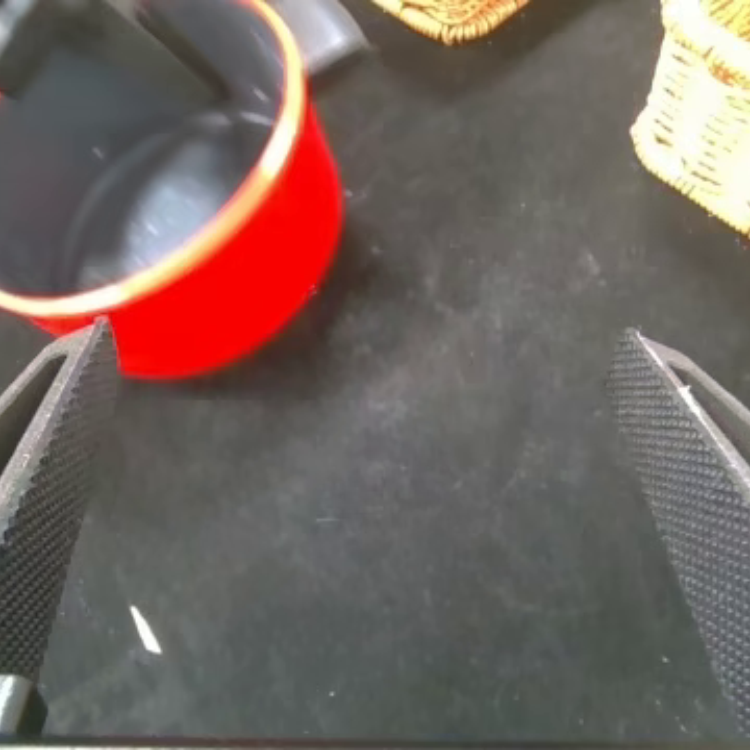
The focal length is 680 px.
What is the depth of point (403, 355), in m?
0.272
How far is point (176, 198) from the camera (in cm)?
30.9
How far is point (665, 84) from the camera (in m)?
0.254
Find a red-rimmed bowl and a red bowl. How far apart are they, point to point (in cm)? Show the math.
Red-rimmed bowl: at (138, 207), depth ≈ 31.1 cm
Red bowl: at (198, 303), depth ≈ 23.3 cm
Gap in the image plane ≈ 6.7 cm
Depth gap = 31.1 - 23.3 = 7.8 cm
Straight-line distance = sqrt(gap in the image plane^2 + depth gap^2) = sqrt(6.7^2 + 7.8^2) = 10.3 cm
